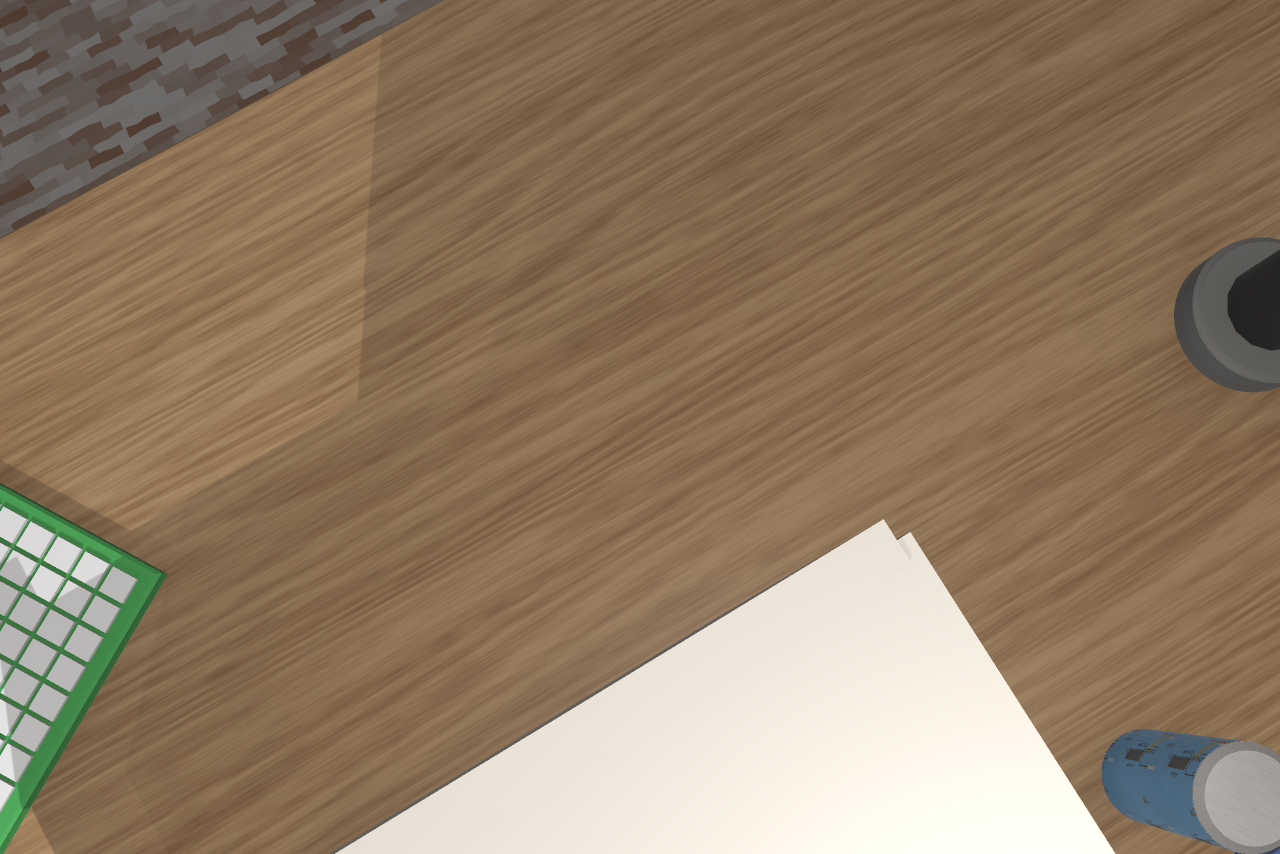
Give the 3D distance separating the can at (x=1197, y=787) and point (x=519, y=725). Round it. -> 14 in
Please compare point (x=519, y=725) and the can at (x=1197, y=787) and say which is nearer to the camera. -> The can at (x=1197, y=787)
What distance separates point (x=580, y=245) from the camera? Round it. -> 32 in
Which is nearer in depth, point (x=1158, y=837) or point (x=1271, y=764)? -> Point (x=1271, y=764)
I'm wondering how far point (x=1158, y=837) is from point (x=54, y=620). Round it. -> 26 in
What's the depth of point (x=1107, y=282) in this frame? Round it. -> 32 in
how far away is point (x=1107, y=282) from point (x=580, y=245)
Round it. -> 13 in
